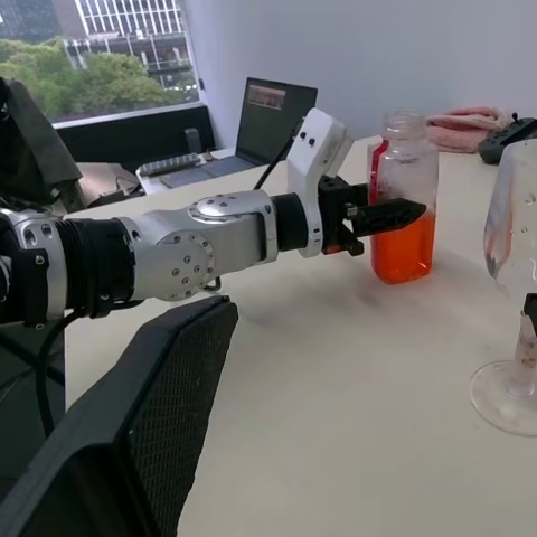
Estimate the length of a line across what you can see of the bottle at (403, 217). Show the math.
Real span ≈ 15.5 cm
Edge pixels: (403, 112), (403, 282)
Span in pixels = 282 - 112 = 170 px
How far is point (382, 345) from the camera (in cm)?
35.8
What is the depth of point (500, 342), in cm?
34.8
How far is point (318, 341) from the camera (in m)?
0.369
